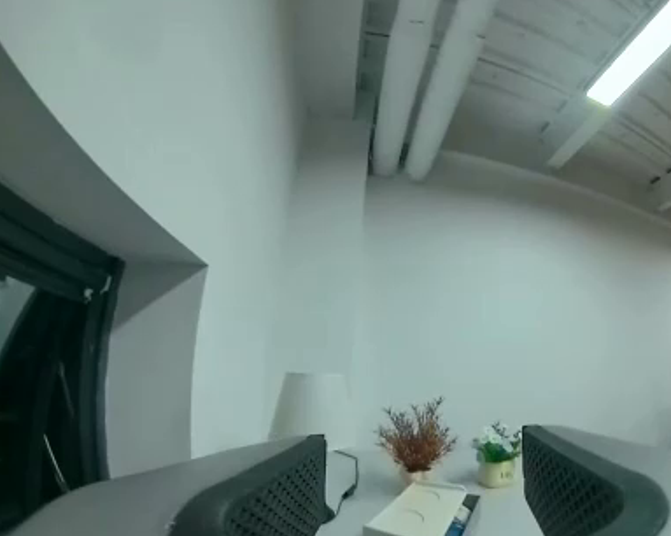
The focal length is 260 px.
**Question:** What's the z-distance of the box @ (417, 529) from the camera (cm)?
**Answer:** 32.2

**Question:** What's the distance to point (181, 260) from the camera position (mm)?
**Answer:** 661

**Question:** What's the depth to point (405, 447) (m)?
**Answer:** 0.584

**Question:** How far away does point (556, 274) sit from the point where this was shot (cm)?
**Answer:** 137.2

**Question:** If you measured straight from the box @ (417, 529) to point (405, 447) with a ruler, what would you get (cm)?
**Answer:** 26.6

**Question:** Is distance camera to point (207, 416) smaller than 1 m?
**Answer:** yep

